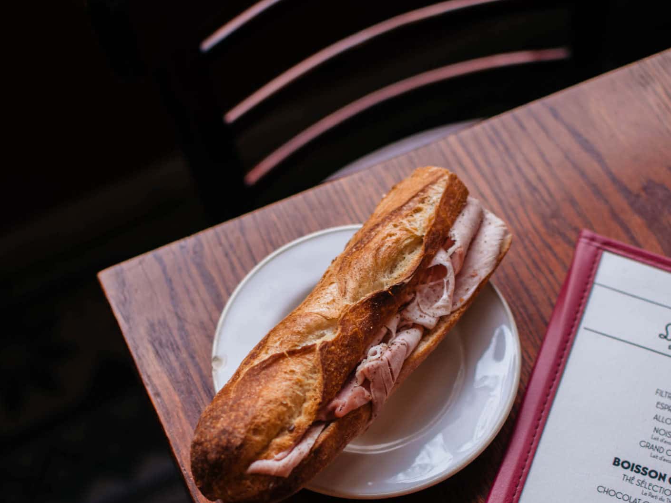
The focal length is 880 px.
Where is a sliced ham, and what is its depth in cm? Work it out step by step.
Position in the image: (412, 318)
Edge pixels: (280, 476), (498, 221)
Size in the image = √((498 - 280)² + (476 - 221)²) = 335 px
True size ≈ 20.0 cm
Depth = focal length · true size / size in the image = 880 · 20.0 / 335 = 52.5 cm
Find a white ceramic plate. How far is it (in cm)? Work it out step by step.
Position in the image: (419, 405)
Edge pixels: (236, 290), (493, 436)
Size in the image = √((493 - 236)² + (436 - 290)²) = 296 px
True size ≈ 17.9 cm
Depth = focal length · true size / size in the image = 880 · 17.9 / 296 = 53.2 cm
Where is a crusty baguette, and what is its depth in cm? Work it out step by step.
Position in the image: (324, 347)
Edge pixels: (213, 499), (453, 176)
Size in the image = √((453 - 213)² + (499 - 176)²) = 402 px
True size ≈ 22.7 cm
Depth = focal length · true size / size in the image = 880 · 22.7 / 402 = 49.7 cm
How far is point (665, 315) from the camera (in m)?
0.558
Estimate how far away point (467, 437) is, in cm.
51.2
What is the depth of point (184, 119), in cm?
68.2
